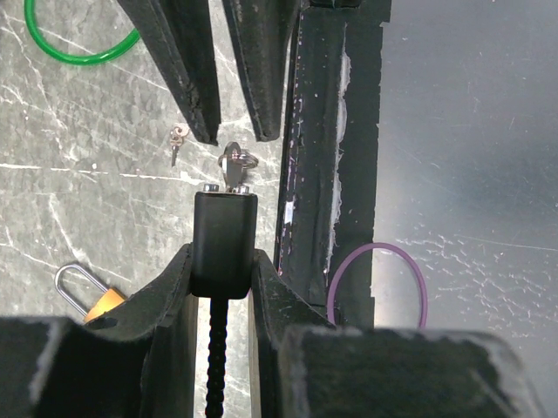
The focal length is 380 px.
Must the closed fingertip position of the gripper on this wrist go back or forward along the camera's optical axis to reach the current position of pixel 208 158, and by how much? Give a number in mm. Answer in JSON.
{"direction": "forward", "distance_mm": 359}

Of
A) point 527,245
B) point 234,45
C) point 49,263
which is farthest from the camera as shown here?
point 527,245

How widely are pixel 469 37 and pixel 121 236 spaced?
21.62 inches

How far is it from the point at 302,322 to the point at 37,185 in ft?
1.751

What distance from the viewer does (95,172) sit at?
49.5 centimetres

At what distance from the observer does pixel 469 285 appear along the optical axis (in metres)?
0.508

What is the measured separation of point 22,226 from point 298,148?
39.3cm

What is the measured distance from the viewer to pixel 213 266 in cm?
10.6

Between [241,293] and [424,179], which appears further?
[424,179]

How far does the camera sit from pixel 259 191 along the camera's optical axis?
0.507 meters

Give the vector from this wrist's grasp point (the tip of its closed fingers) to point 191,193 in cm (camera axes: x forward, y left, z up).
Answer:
(35.2, 9.9, 3.9)

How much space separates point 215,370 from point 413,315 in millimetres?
442

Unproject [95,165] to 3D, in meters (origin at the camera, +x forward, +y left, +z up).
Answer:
(0.496, 0.253, 0.061)

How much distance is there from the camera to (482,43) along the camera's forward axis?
1.779ft

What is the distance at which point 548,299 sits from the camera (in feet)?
1.685

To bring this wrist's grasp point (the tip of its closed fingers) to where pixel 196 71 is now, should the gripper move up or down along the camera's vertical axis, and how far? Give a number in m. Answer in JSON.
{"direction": "up", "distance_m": 0.056}

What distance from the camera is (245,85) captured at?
0.097 meters

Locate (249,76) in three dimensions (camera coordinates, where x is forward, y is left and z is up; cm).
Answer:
(9.4, 0.8, 3.3)

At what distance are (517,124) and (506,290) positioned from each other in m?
0.223

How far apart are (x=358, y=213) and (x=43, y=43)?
0.498 m

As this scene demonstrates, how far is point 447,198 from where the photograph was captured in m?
0.518

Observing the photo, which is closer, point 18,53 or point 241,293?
point 241,293

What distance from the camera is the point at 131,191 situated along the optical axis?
0.495m

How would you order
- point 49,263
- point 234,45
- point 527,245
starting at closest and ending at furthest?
1. point 234,45
2. point 49,263
3. point 527,245

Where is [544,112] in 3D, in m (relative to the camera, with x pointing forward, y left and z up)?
(0.539, -0.355, 0.130)

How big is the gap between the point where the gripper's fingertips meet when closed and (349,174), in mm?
386
